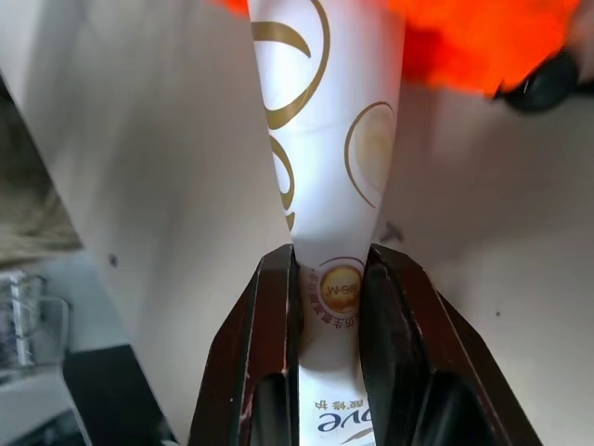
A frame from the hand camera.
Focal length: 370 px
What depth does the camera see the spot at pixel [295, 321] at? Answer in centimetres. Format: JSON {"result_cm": 6.7}
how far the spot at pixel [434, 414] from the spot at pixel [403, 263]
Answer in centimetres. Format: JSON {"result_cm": 2.8}
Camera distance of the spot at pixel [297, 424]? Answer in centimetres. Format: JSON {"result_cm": 6.4}
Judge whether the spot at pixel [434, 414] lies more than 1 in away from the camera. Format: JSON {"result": true}
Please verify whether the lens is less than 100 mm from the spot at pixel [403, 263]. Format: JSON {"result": true}
